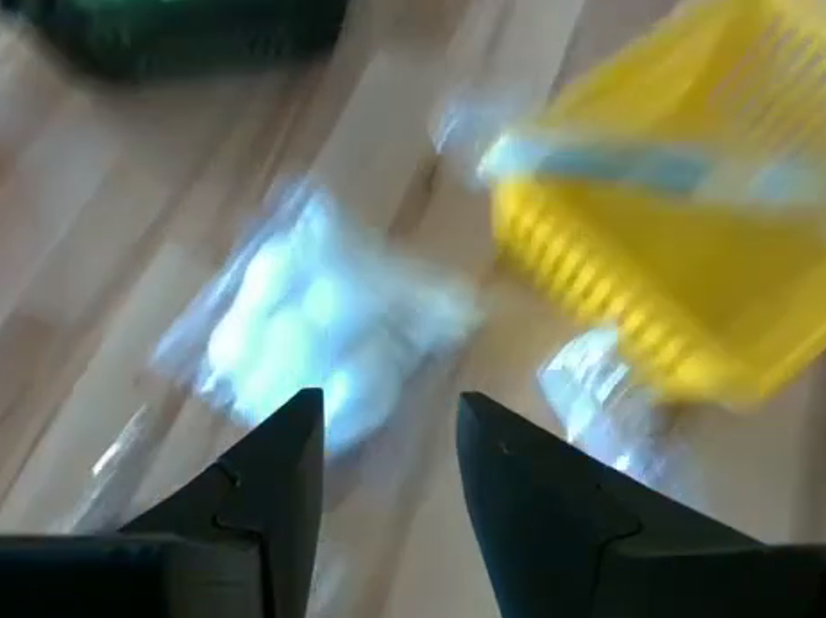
Query: How far is the fingertip position from the yellow bin at pixel (730, 292)?
A. 9.6 cm
B. 19.9 cm
Result: B
